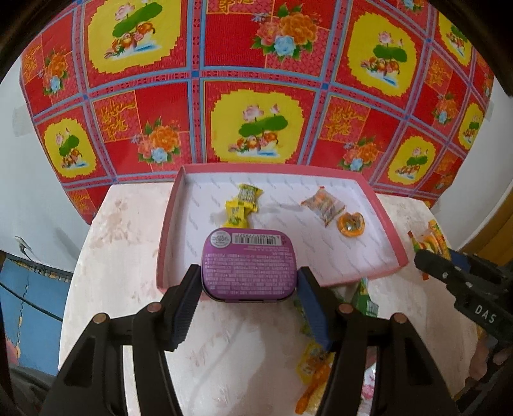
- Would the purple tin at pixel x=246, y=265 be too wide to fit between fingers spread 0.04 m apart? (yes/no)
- Yes.
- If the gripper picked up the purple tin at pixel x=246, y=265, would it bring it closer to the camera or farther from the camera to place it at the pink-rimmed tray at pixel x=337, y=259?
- Farther.
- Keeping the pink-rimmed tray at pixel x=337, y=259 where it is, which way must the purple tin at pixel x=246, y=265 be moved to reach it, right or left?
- Right.
